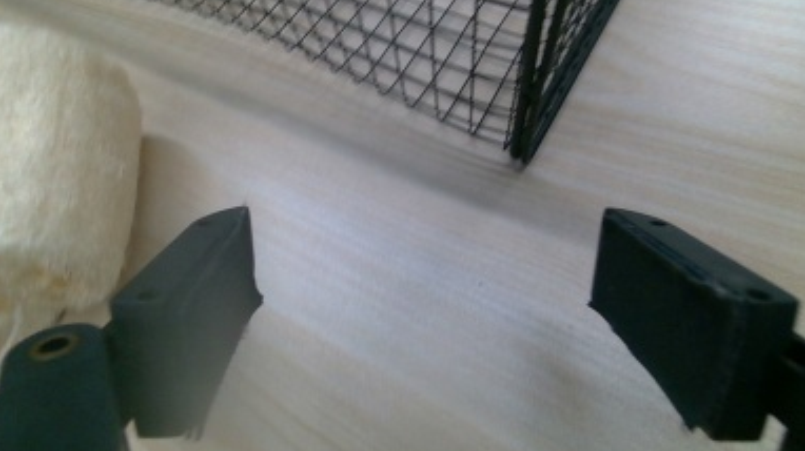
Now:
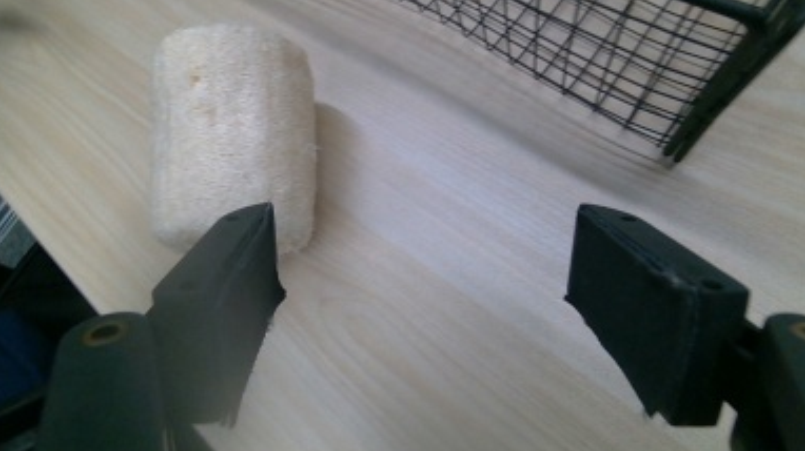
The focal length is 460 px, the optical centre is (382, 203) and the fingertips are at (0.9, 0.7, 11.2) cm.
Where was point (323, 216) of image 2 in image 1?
[144, 255]
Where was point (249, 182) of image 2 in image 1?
[11, 193]
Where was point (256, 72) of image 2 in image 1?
[45, 75]
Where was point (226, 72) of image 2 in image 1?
[2, 73]
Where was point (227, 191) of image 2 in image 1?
out of view
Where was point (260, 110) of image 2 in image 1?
[45, 116]
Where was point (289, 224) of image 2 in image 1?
[72, 251]
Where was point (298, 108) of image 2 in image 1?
[103, 122]
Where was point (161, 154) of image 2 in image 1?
out of view
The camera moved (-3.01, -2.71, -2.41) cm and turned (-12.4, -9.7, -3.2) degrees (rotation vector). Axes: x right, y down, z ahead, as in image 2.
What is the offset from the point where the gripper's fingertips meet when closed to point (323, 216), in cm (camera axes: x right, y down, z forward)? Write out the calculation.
Same point in image 1: (144, 255)
Lens distortion: small
Without the rotation = (144, 255) rotated by (12.4, 9.7, 3.2) degrees = (236, 144)
Disparity in x = 236 − 323 = -87 px
Pixels from centre = 236 − 382 = -146 px
Depth = (focal length × move right − pixels from centre × move ahead) / disparity = (460 × (-3.01) − (-146) × (-2.41)) / (-87) = (-1384.6 − 351.86) / (-87) = -1736.46 / (-87) = 20.0 cm
Right of the camera = (x − centre x) × depth / focal length = (323 − 382) × 20.0 / 460 = -2.6 cm
Down from the camera = (y − centre y) × depth / focal length = (216 − 203) × 20.0 / 460 = 0.6 cm
From the fingertips = (right, down, depth) − fingertips = (-2.6, 0.6, 20.0) − (0.9, 0.7, 11.2) = (-3.5, -0.1, 8.8) cm
Between the fingers? no
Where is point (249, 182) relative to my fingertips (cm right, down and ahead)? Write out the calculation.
Same point in image 1: (11, 193)
Lens distortion: small
Without the rotation = (11, 193) rotated by (12.4, 9.7, 3.2) degrees = (120, 81)
Disparity in x = 120 − 249 = -129 px
Pixels from centre = 120 − 382 = -262 px
Depth = (focal length × move right − pixels from centre × move ahead) / disparity = (460 × (-3.01) − (-262) × (-2.41)) / (-129) = (-1384.6 − 631.42) / (-129) = -2016.02 / (-129) = 15.6 cm
Right of the camera = (x − centre x) × depth / focal length = (249 − 382) × 15.6 / 460 = -4.5 cm
Down from the camera = (y − centre y) × depth / focal length = (182 − 203) × 15.6 / 460 = -0.7 cm
From the fingertips = (right, down, depth) − fingertips = (-4.5, -0.7, 15.6) − (0.9, 0.7, 11.2) = (-5.4, -1.4, 4.4) cm
Between the fingers? no
